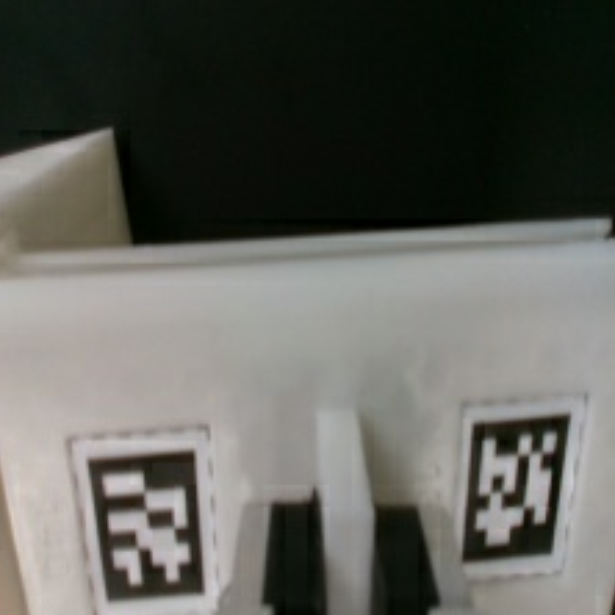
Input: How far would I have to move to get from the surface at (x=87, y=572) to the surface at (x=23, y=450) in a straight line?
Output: Roughly 2.4 centimetres.
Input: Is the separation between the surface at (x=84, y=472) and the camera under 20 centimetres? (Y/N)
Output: Y
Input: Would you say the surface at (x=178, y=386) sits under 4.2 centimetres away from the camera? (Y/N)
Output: N
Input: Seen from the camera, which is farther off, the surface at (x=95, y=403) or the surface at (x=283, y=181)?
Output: The surface at (x=283, y=181), I'd say.
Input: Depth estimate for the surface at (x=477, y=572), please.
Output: Roughly 11.8 centimetres from the viewpoint.
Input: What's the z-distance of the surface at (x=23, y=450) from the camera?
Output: That's 10.6 centimetres.
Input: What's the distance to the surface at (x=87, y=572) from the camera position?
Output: Looks like 11.4 centimetres.
